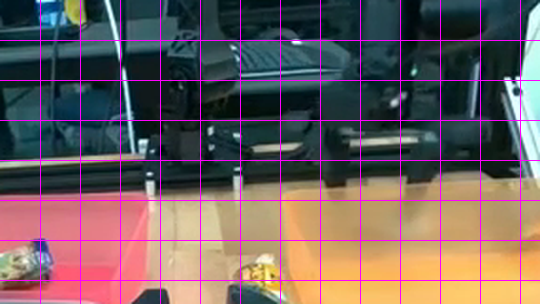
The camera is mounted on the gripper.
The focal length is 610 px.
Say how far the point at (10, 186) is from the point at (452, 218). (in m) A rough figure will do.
0.51 meters.
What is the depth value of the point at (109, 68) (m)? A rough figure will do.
0.98 meters.
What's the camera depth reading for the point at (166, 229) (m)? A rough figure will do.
0.63 meters.
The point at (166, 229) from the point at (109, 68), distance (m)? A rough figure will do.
0.44 meters.
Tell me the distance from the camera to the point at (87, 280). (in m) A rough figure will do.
0.52 meters.
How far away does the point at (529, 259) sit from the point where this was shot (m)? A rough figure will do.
0.56 meters.
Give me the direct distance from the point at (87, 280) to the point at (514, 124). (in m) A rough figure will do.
0.49 meters.
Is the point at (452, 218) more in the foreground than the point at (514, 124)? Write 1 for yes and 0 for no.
1
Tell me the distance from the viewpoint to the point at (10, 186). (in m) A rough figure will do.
0.73 meters.
